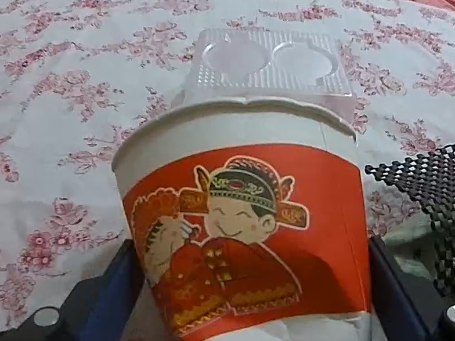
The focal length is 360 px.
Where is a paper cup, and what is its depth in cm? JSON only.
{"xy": [242, 195], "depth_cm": 9.3}
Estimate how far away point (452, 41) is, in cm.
28.6
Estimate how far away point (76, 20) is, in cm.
26.5
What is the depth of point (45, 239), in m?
0.13
